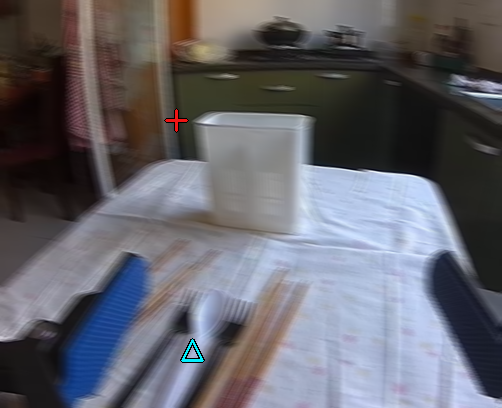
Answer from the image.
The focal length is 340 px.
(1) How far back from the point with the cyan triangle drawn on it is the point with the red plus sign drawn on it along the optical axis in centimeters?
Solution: Close to 183.0 centimetres.
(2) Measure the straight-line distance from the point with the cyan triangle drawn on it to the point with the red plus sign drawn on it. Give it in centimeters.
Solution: About 199.4 centimetres apart.
